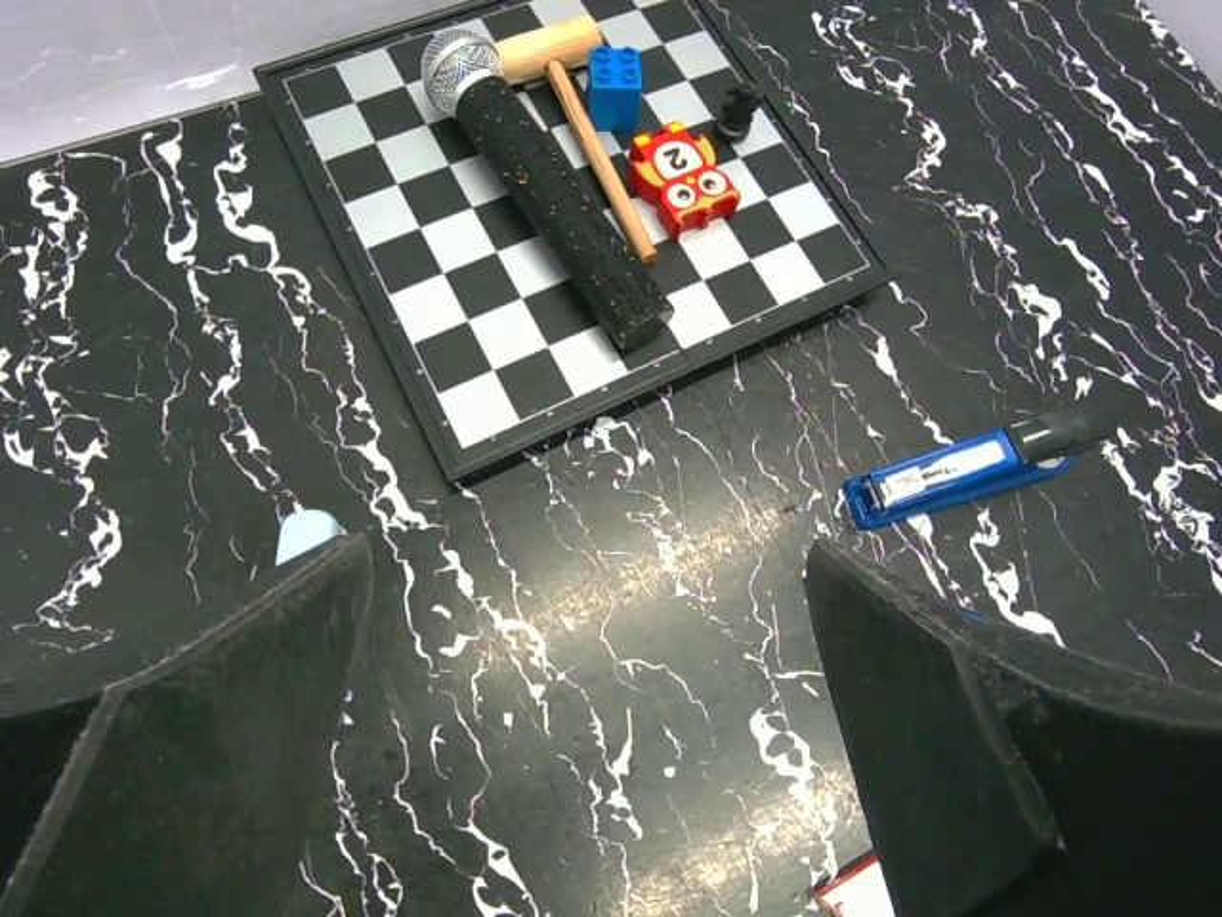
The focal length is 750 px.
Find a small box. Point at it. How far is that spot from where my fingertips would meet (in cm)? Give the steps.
Where the fingertips would meet: pixel (587, 556), depth ≈ 14.9 cm
Small box: pixel (617, 81), depth ≈ 46.4 cm
Ahead = object depth − fingertip depth = 46.4 − 14.9 = 31.5 cm
Right of the fingertips ≈ 1.5 cm
Down from the fingertips ≈ -25.7 cm
Total distance = √(ahead² + right² + down²) = √(31.5² + 1.5² + (-25.7)²) = 40.7 cm
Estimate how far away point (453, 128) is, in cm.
48.6
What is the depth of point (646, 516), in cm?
44.0
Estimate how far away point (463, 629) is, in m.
0.411
